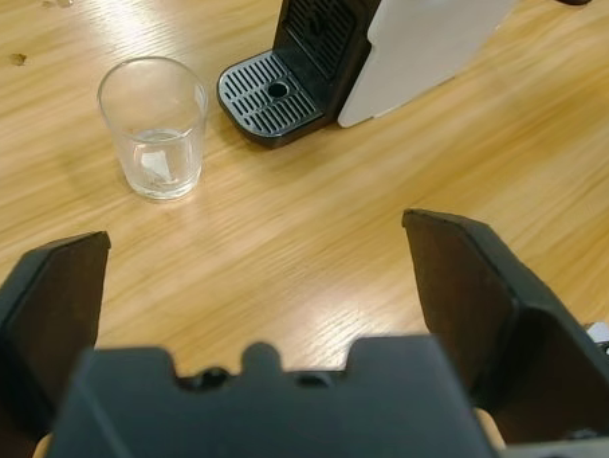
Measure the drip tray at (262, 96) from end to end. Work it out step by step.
Actual size ~ 8.7 cm
Endpoints: (237, 64), (294, 137)
Size in pixels = sqrt((294 - 237)**2 + (137 - 64)**2) = 93 px
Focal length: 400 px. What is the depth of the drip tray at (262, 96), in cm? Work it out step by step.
Depth = focal length * actual size / size in pixels = 400 * 8.7 / 93 = 37.4 cm
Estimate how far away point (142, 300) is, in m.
0.30
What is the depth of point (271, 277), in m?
0.33
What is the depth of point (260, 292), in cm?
31.9
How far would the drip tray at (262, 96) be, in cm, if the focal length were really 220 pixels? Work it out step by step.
Depth = focal length * actual size / size in pixels = 220 * 8.7 / 93 = 20.6 cm
